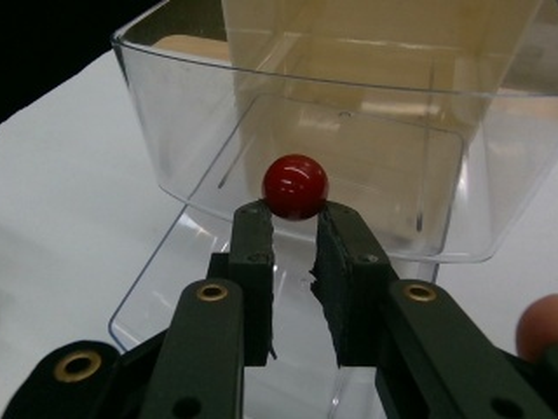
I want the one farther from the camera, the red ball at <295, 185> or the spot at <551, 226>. spot at <551, 226>
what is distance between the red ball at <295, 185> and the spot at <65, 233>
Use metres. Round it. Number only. 0.23
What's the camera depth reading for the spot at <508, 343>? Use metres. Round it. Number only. 0.21
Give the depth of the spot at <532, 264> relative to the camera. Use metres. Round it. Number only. 0.25
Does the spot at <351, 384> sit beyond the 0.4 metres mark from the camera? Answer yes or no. no
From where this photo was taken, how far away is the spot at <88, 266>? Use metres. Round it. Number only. 0.25
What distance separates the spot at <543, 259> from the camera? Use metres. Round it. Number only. 0.25
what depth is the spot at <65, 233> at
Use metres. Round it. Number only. 0.27
